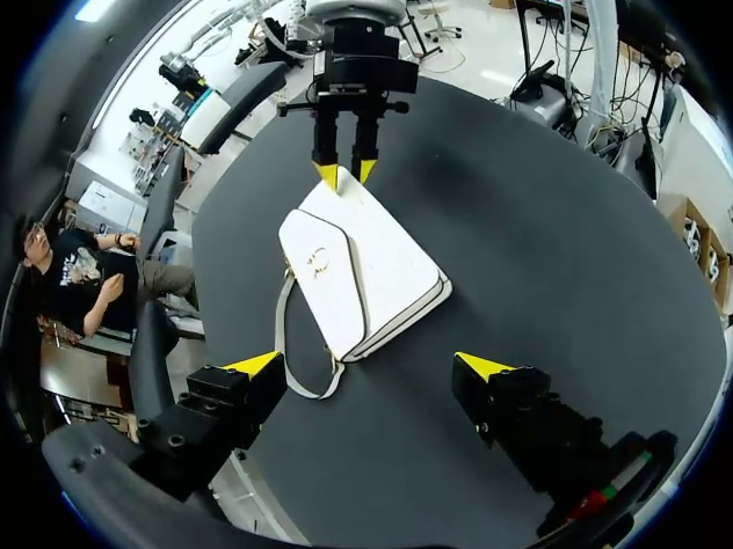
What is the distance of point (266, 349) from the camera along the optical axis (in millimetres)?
342

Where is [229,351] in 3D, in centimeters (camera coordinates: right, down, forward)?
(-25.2, 14.2, 38.4)

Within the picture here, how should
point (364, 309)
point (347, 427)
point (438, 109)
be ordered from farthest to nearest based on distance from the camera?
point (438, 109), point (347, 427), point (364, 309)

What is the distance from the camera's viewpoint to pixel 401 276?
0.21 m

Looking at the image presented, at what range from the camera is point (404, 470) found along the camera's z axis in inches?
8.16

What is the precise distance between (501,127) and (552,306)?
253 mm

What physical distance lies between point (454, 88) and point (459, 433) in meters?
0.51

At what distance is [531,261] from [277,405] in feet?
1.23

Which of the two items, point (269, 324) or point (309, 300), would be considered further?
point (269, 324)

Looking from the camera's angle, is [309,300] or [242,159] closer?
[309,300]

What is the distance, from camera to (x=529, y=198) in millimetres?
229

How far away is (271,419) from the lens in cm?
30.2

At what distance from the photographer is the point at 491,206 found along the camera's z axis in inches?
9.83

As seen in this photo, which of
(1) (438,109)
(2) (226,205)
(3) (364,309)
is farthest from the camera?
(2) (226,205)

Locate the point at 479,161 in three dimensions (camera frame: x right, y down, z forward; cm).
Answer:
(14.6, -14.6, 27.0)

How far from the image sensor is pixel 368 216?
24.8 cm

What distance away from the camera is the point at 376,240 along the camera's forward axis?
0.768 feet

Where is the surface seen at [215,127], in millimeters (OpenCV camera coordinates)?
(-870, -838, 1023)

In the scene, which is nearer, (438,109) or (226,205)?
(438,109)

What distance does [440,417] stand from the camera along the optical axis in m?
0.21

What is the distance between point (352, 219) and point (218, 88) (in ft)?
16.96

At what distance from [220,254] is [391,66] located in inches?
19.77

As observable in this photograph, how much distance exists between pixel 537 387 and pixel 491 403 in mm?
18
